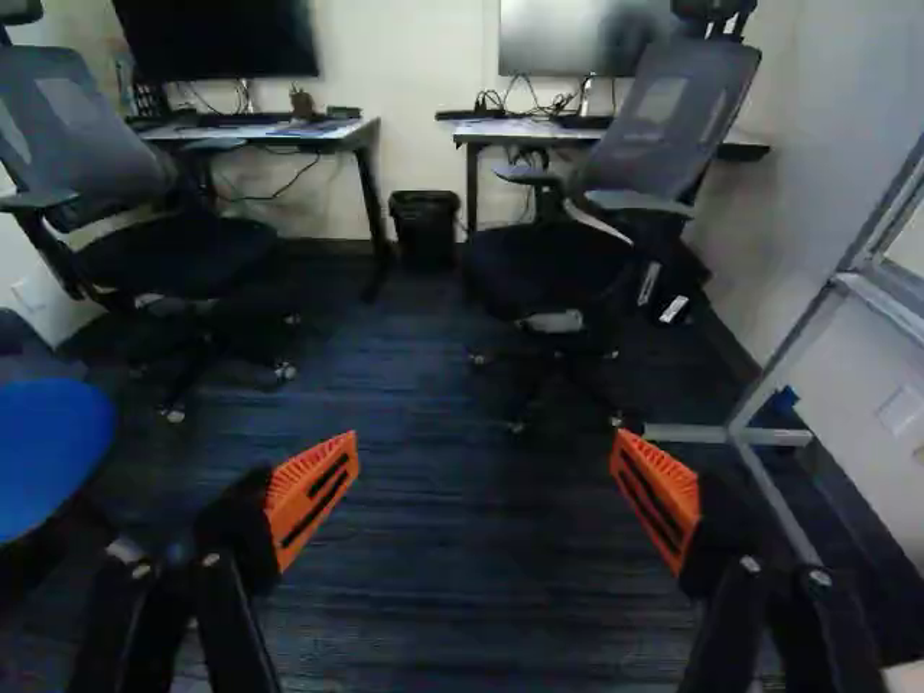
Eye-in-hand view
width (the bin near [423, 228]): 0.34 m
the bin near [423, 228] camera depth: 1.95 m
